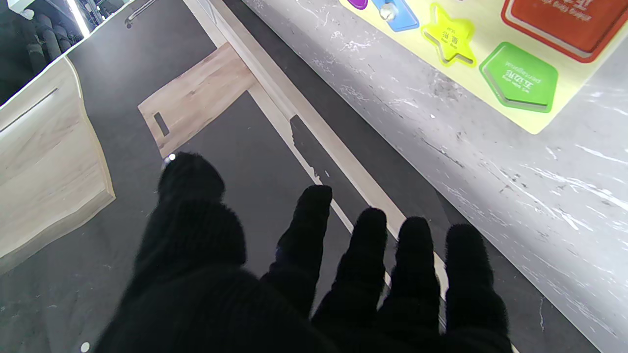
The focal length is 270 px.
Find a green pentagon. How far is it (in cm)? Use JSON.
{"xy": [520, 81], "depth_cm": 16.2}
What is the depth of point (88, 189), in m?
0.600
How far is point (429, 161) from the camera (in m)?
0.406
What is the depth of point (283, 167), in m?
0.584
